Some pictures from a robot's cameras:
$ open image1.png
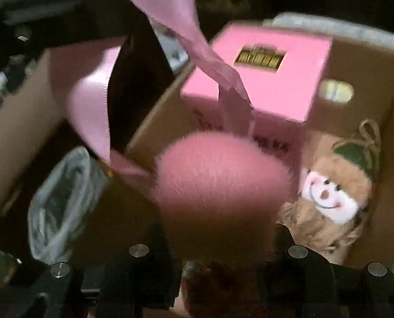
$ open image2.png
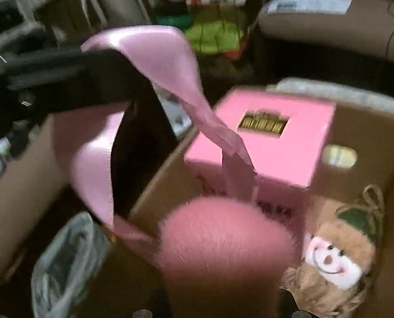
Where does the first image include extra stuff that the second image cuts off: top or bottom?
bottom
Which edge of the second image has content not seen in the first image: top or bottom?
top
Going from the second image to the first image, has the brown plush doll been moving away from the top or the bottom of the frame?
the bottom
